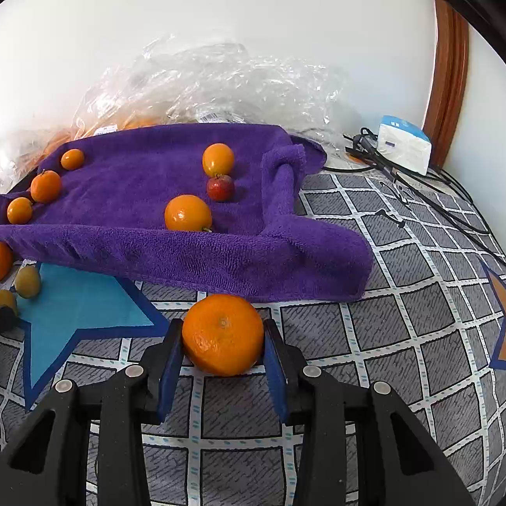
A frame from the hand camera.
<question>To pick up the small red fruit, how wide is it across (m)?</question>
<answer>About 0.022 m</answer>
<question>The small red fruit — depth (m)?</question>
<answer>About 0.183 m</answer>
